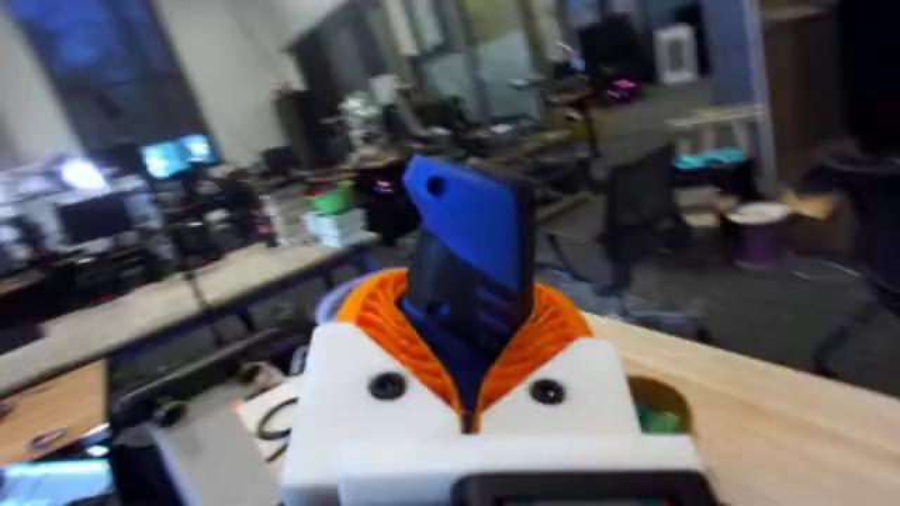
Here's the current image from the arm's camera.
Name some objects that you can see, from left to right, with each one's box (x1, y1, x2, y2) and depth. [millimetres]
- computer monitor: [56, 194, 134, 245]; 4405 mm
- computer monitor: [262, 146, 302, 177]; 6030 mm
- black office chair: [540, 142, 710, 342]; 1955 mm
- green object: [637, 405, 683, 434]; 529 mm
- purple bucket: [726, 202, 790, 270]; 2853 mm

